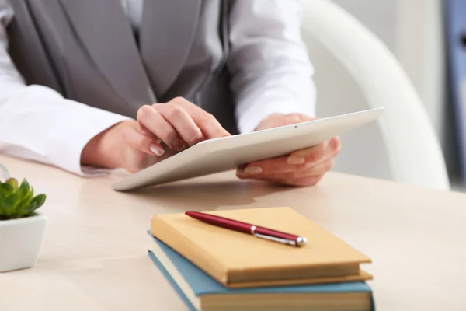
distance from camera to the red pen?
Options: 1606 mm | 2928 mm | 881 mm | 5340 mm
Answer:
881 mm
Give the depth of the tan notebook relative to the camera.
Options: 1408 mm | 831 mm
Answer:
831 mm
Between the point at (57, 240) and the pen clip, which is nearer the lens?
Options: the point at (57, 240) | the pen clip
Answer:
the pen clip
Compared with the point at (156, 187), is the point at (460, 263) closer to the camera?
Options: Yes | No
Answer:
Yes
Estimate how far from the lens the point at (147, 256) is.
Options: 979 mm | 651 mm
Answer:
979 mm
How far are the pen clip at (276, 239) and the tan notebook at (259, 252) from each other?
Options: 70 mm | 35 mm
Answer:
35 mm
